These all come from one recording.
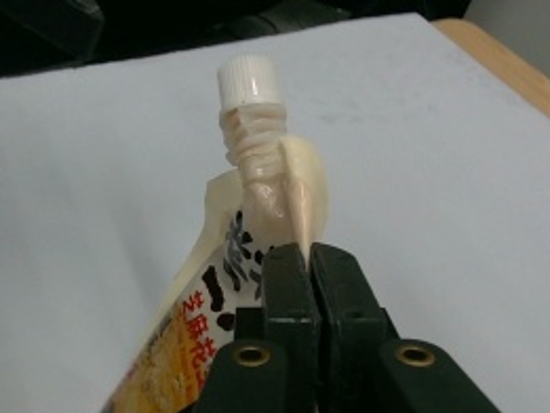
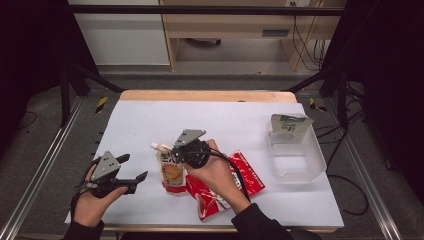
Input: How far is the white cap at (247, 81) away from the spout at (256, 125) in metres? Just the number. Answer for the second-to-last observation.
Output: 0.013
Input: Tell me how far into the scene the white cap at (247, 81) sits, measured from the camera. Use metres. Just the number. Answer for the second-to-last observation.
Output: 0.125
